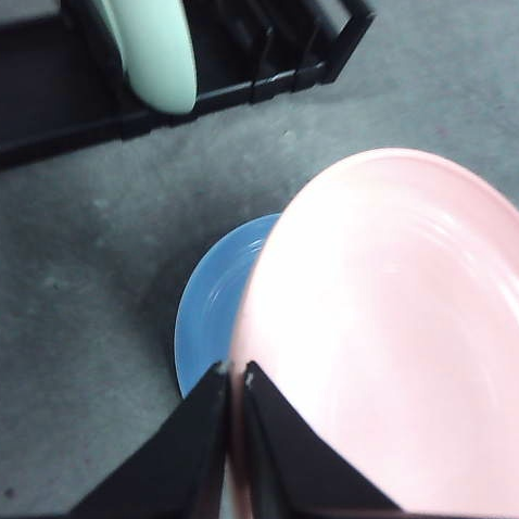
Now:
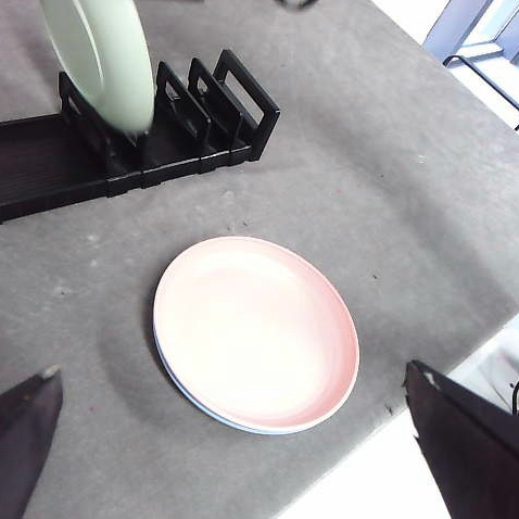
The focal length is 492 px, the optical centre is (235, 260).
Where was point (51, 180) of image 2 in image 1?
[44, 116]
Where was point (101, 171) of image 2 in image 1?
[113, 103]
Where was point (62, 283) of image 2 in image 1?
[55, 272]
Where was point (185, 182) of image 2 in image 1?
[230, 118]
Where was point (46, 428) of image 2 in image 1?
on the gripper
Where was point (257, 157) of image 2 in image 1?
[333, 79]
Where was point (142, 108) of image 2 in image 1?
[165, 19]
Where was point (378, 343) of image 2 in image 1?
hidden
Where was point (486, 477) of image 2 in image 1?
on the gripper
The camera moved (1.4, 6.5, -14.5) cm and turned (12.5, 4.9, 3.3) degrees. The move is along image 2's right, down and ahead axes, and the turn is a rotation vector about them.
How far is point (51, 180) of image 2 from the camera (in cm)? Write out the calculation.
Match in image 1: (44, 116)
Lens distortion: small
Without the rotation = (44, 116) rotated by (-12.5, -4.9, -3.3) degrees = (-3, 236)
Parallax in y = 236 - 180 = 56 px
Pixels from centre = 236 - 260 = -24 px
Depth = (focal length · move down - pixels from centre · move ahead) / parallax = (492 · 6.5 - (-24) · (-14.5)) / 56 = (3198 - 348) / 56 = 2850 / 56 = 50.9 cm
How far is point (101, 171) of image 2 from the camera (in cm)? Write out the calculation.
Match in image 1: (113, 103)
Lens distortion: small
Without the rotation = (113, 103) rotated by (-12.5, -4.9, -3.3) degrees = (68, 221)
Parallax in y = 221 - 171 = 50 px
Pixels from centre = 221 - 260 = -39 px
Depth = (focal length · move down - pixels from centre · move ahead) / parallax = (492 · 6.5 - (-39) · (-14.5)) / 50 = (3198 - 565.5) / 50 = 2632.5 / 50 = 52.6 cm
